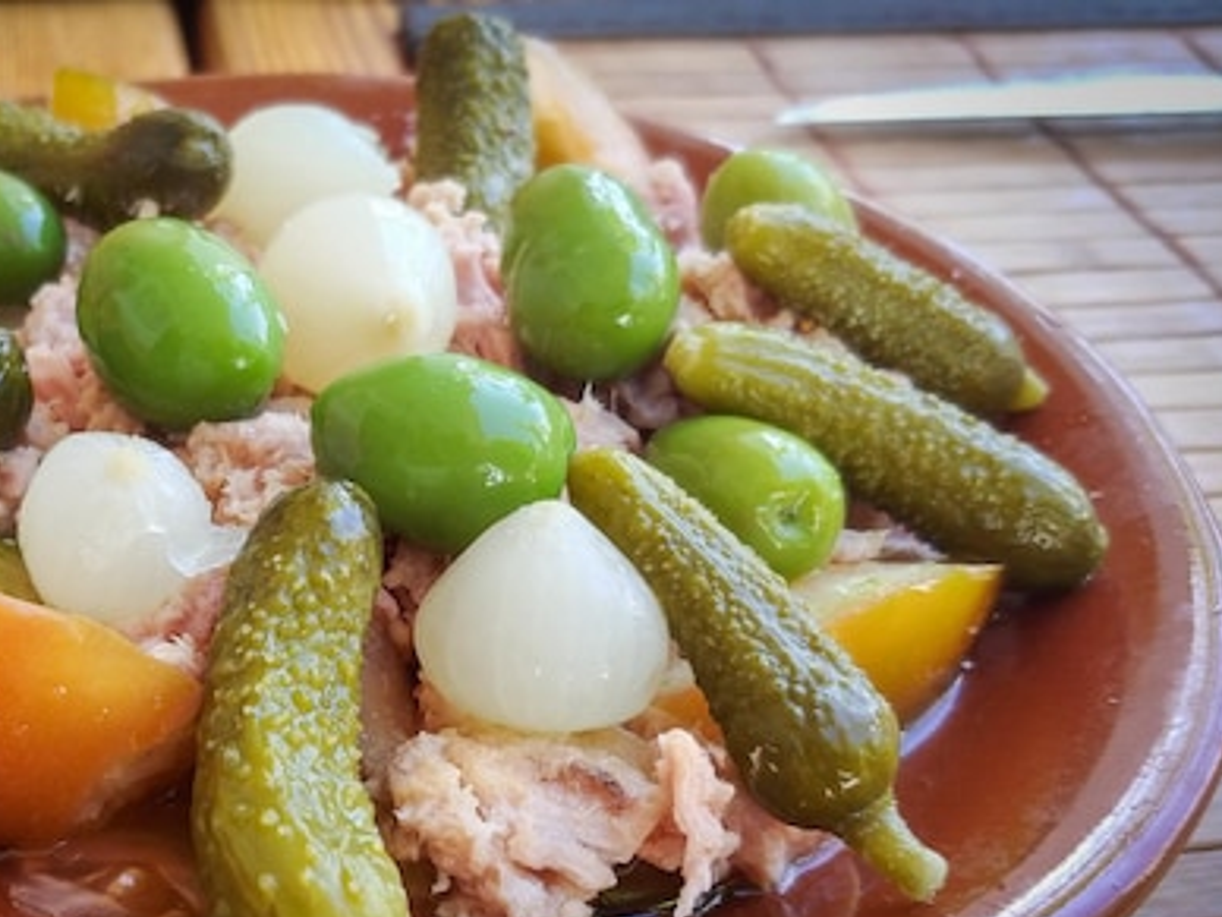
depth at the small pickled onion seen at column 543, row 625: 25.5 centimeters.
the small pickled onion seen at column 543, row 625 span across: 2.4 centimeters.
